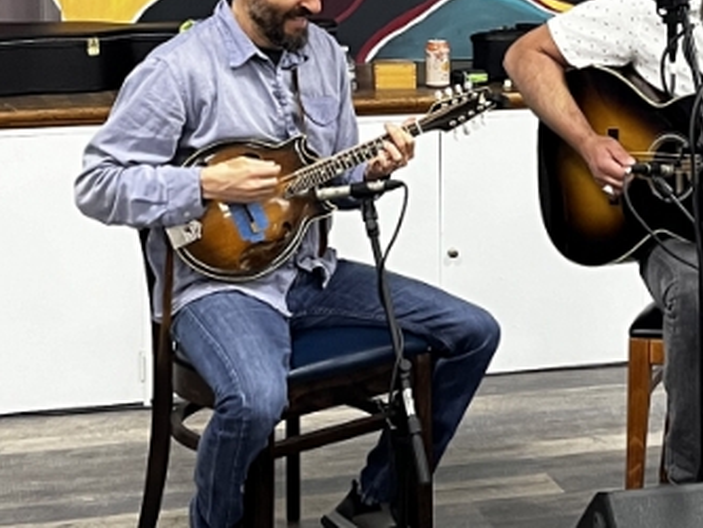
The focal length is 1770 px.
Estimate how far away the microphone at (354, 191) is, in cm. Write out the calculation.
Edges: (315, 197), (405, 184)
Actual span parallel to the image plane ≈ 14.5 cm
Apparent span = sqrt((405 - 315)^2 + (197 - 184)^2) = 91 px
Distance = focal length * actual span / apparent span = 1770 * 14.5 / 91 = 282.0 cm
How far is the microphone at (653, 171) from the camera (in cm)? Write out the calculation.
Edges: (630, 169), (676, 171)
Actual span parallel to the image plane ≈ 7.6 cm
Apparent span = sqrt((676 - 630)^2 + (171 - 169)^2) = 46 px
Distance = focal length * actual span / apparent span = 1770 * 7.6 / 46 = 292.4 cm
